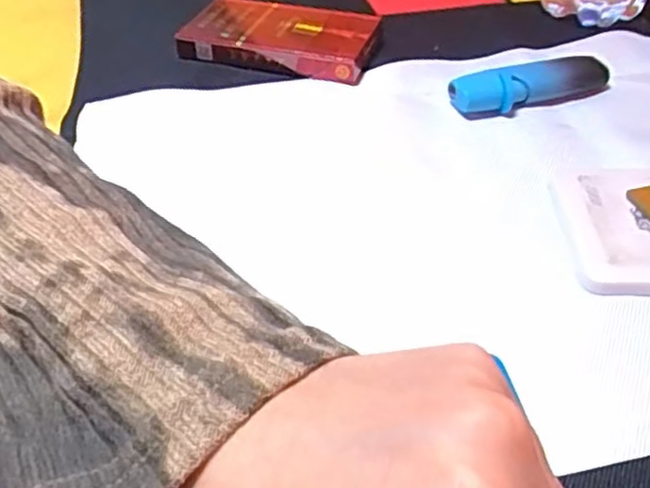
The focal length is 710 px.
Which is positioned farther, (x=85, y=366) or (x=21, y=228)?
(x=21, y=228)

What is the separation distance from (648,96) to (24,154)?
11.40 inches

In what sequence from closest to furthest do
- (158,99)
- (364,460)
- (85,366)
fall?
(364,460) → (85,366) → (158,99)

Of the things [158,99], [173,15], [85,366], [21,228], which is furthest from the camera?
[173,15]

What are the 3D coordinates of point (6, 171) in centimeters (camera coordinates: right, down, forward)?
(-10.0, -2.3, 22.6)

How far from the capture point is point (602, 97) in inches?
13.85

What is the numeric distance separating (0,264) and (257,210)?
0.698ft

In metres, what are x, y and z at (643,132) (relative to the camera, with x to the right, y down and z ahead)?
(0.148, -0.052, 0.325)

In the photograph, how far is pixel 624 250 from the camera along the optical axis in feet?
0.852

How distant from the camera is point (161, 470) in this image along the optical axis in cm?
16.0

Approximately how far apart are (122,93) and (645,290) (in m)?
0.254

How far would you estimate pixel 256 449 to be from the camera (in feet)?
0.513

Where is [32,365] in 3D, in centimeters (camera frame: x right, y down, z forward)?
(-8.2, 3.4, 20.3)

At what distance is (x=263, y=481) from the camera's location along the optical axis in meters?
0.150

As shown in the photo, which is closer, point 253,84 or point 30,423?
point 30,423

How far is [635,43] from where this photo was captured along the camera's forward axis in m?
0.396

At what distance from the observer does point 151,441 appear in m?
0.165

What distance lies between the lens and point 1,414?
0.630 ft

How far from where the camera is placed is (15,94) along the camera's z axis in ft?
0.847

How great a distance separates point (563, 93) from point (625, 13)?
111 mm

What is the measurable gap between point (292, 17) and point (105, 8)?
12.6 cm

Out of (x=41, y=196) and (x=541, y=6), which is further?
(x=541, y=6)

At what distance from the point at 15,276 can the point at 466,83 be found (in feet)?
0.735
